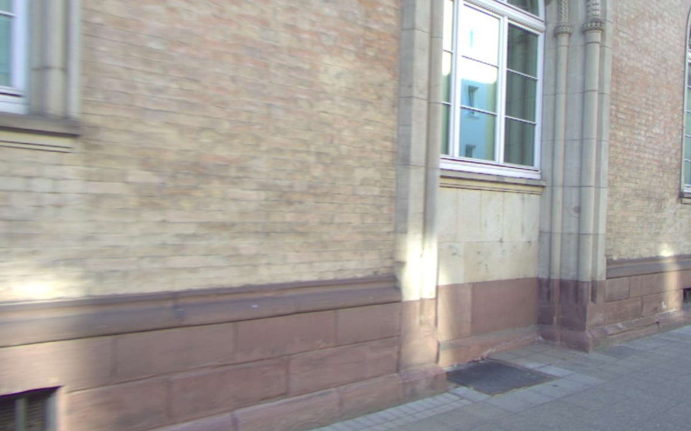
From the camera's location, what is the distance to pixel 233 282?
355 cm

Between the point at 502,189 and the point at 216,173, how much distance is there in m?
3.54

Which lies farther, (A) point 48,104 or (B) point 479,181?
(B) point 479,181

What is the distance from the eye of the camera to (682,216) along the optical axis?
26.6 ft

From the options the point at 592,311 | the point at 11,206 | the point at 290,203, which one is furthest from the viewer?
the point at 592,311

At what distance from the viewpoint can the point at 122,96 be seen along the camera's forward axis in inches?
122

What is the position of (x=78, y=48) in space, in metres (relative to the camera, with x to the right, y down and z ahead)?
(-1.33, -0.80, 2.92)

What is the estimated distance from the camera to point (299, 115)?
3865mm

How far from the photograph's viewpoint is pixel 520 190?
20.7ft

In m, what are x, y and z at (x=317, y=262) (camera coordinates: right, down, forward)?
(-0.19, 0.31, 3.97)

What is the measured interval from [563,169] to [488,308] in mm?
1771

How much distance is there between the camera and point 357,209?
4192 mm

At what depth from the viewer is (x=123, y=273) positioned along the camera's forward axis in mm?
3104

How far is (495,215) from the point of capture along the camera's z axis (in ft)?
19.8

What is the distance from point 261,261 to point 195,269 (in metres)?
0.44

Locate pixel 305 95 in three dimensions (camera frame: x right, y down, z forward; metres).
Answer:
(-0.26, -0.77, 3.89)

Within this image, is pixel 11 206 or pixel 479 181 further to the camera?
pixel 479 181

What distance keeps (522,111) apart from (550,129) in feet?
1.37

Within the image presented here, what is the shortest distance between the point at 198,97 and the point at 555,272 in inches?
182

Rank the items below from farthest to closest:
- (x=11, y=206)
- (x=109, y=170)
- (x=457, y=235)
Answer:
1. (x=457, y=235)
2. (x=109, y=170)
3. (x=11, y=206)

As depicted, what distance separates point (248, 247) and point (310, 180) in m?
0.62

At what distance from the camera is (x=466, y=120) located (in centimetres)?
604

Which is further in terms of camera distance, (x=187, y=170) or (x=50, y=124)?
(x=187, y=170)
